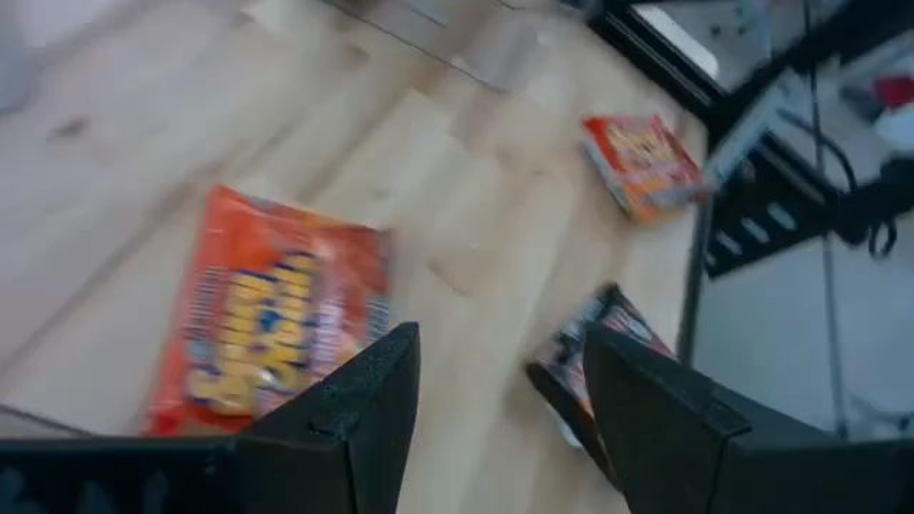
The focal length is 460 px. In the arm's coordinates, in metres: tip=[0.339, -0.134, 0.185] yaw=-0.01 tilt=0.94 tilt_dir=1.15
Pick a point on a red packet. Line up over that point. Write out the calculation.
Red packet: at (273, 329)
Spot straight below the gripper: (317, 432)
Error right in the picture ~ -0.036 m
Error up in the picture ~ 0.044 m
Picture right, in the arm's axes = (cos(yaw), sin(yaw)) = (cos(-0.01), sin(-0.01)) = (1.000, -0.010)
Picture up, in the arm's axes = (-sin(yaw), cos(yaw)) = (0.010, 1.000)
Move = error right * picture right + error up * picture up = -0.036 * (1.000, -0.010) + 0.044 * (0.010, 1.000) = (-0.036, 0.044) m
Target = tip + move = (0.339, -0.134) + (-0.036, 0.044) = (0.303, -0.090) m
Distance to move = sqrt((-0.036)**2 + 0.044**2) = 0.057 m
Lined up to begin with (within 0.02 m)? 0.057 >= 0.02, so no
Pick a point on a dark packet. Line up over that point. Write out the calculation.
Dark packet: at (571, 347)
Spot straight below the gripper: (317, 432)
Error right in the picture ~ 0.162 m
Error up in the picture ~ 0.065 m
Picture right, in the arm's axes = (cos(yaw), sin(yaw)) = (cos(-0.01), sin(-0.01)) = (1.000, -0.010)
Picture up, in the arm's axes = (-sin(yaw), cos(yaw)) = (0.010, 1.000)
Move = error right * picture right + error up * picture up = 0.162 * (1.000, -0.010) + 0.065 * (0.010, 1.000) = (0.163, 0.063) m
Target = tip + move = (0.339, -0.134) + (0.163, 0.063) = (0.502, -0.071) m
Distance to move = sqrt(0.163**2 + 0.063**2) = 0.175 m
Lined up to begin with (within 0.02 m)? 0.175 >= 0.02, so no
